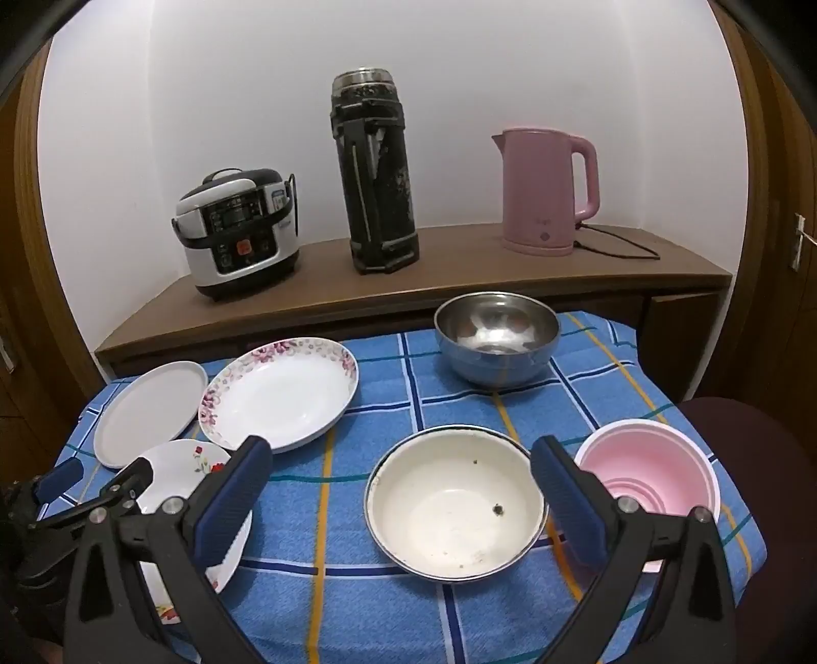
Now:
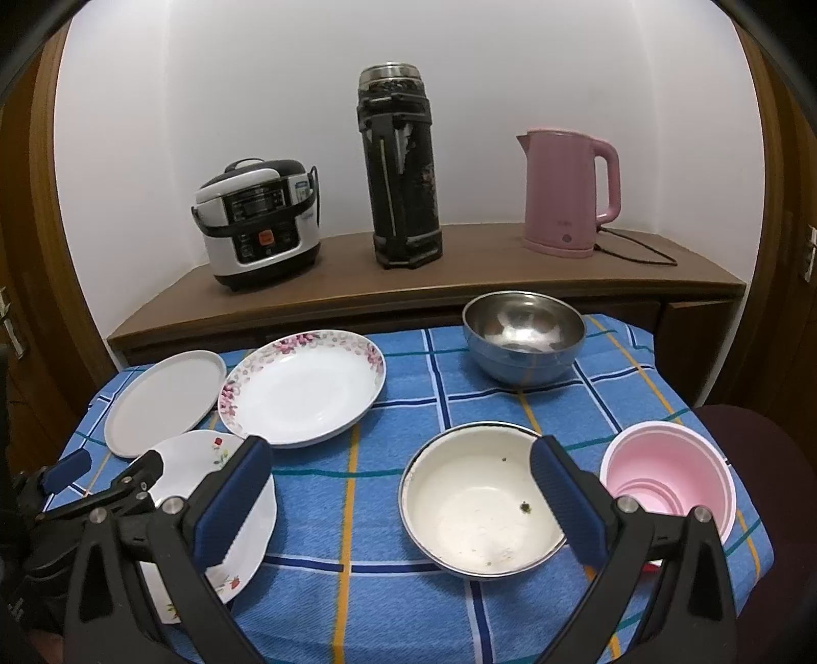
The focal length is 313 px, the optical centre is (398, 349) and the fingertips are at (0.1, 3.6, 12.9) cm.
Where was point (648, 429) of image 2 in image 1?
[625, 428]
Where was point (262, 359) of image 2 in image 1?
[241, 368]
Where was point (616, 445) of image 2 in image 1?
[589, 445]
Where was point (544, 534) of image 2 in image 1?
[517, 535]
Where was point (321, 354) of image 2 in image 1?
[298, 362]
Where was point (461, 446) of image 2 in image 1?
[430, 450]
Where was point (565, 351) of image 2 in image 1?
[538, 350]
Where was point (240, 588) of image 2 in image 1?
[218, 591]
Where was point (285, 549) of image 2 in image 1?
[262, 553]
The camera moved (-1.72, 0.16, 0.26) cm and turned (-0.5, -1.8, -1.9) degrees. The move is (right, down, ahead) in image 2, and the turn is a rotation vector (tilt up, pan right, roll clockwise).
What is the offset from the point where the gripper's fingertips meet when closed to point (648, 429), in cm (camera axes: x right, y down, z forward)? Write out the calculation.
Match in image 1: (625, 428)
Lens distortion: too large to triangulate
Estimated depth ~ 16.4 cm
Right of the camera ~ 17.8 cm
Down from the camera ~ 5.7 cm
From the fingertips = (right, down, depth) - fingertips = (17.8, 5.7, 16.4) - (0.1, 3.6, 12.9) = (17.7, 2.1, 3.5) cm
Between the fingers? no
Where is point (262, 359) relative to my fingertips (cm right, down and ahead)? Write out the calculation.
Match in image 1: (241, 368)
Lens distortion: small
Corrected for the turn = (241, 368) rotated by (0.5, 1.8, 1.9) degrees = (253, 360)
Parallax in x = 253 - 262 = -9 px, too small to triangulate
Estimated depth ~ 34.2 cm
Right of the camera ~ -15.9 cm
Down from the camera ~ 1.2 cm
From the fingertips = (right, down, depth) - fingertips = (-15.9, 1.2, 34.2) - (0.1, 3.6, 12.9) = (-16.0, -2.4, 21.3) cm
Between the fingers? no
